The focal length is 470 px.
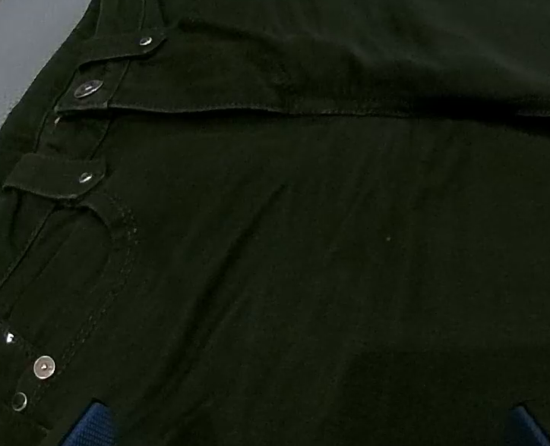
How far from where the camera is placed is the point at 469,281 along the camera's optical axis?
0.17 meters

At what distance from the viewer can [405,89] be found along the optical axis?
0.23 metres

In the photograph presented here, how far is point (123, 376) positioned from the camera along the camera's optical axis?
0.497 ft

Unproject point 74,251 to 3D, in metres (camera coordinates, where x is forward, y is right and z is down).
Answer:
(0.186, -0.085, 0.011)

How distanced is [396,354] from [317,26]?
0.21 meters

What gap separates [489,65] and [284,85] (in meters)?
0.12

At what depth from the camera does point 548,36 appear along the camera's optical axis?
0.875ft

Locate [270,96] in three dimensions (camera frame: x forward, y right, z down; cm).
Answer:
(23.4, -0.3, -6.5)

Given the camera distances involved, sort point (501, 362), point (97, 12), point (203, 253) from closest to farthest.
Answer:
point (501, 362)
point (203, 253)
point (97, 12)

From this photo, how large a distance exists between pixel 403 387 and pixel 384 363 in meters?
0.01

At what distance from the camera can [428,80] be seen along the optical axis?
23.2 cm

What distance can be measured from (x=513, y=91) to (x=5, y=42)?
38.0cm

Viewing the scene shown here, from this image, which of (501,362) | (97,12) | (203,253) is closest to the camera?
(501,362)

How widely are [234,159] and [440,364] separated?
125 millimetres

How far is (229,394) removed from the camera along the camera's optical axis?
14.7 centimetres

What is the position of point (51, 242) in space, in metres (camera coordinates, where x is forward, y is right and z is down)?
(0.190, -0.099, 0.007)

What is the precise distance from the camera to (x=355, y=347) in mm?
155

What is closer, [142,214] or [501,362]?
[501,362]

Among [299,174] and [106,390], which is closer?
[106,390]

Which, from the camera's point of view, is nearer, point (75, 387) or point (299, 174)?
point (75, 387)

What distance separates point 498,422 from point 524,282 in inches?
2.29

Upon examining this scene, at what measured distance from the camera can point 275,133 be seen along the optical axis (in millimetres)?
220

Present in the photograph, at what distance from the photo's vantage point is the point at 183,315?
16.4cm
